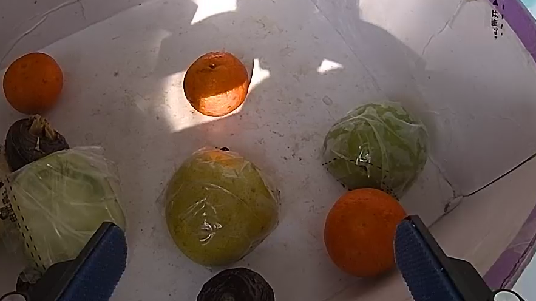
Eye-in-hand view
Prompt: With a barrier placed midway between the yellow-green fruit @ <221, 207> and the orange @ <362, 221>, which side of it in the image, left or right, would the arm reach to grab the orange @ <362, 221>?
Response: right

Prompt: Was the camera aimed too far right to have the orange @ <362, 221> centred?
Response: no

